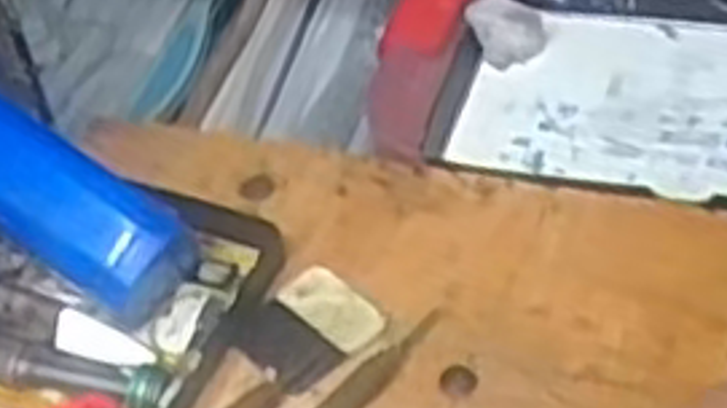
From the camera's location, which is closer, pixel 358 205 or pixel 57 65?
pixel 358 205

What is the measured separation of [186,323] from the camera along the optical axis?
472 mm

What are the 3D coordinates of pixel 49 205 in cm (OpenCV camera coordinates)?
(-9.5, 0.0, 45.7)

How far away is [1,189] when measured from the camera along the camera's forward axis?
459 mm

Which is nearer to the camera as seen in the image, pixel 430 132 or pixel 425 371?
pixel 425 371

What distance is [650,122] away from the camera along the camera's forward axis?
0.540 meters

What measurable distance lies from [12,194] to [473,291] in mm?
143

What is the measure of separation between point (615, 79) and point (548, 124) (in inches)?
1.26

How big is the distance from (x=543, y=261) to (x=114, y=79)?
0.304 m

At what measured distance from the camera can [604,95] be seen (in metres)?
0.553

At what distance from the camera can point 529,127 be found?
1.793ft

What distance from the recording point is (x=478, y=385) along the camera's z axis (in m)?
0.446

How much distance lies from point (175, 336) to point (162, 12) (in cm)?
30.2

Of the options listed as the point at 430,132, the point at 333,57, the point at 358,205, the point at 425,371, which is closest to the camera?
the point at 425,371

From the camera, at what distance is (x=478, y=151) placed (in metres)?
0.545

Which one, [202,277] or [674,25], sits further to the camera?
[674,25]

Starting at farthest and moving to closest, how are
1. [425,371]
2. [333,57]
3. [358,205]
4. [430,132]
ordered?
[333,57] → [430,132] → [358,205] → [425,371]

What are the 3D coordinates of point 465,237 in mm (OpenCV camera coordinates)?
(32, 11, 485)

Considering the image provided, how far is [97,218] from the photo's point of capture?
45.6cm

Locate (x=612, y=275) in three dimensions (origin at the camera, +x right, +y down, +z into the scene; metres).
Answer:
(0.075, 0.021, 0.467)

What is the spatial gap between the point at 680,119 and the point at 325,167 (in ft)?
0.415

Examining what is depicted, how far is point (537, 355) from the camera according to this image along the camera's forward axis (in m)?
0.450

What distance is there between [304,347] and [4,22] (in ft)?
0.499
